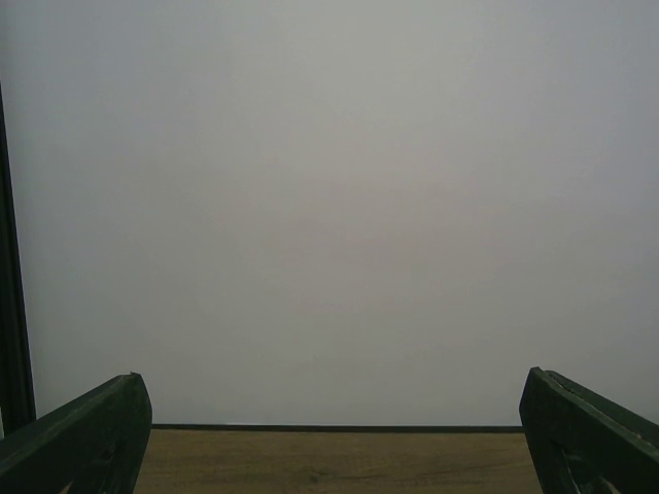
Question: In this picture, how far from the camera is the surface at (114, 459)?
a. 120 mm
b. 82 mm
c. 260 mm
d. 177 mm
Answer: b. 82 mm

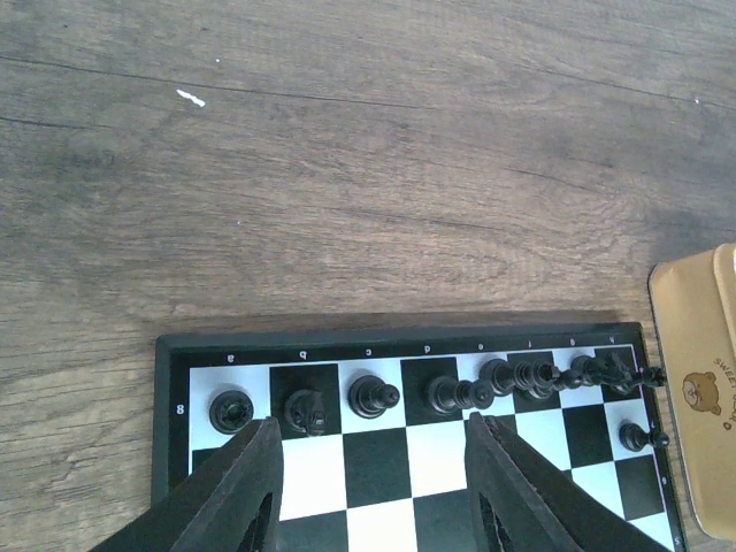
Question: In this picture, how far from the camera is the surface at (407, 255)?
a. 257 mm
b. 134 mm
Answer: a. 257 mm

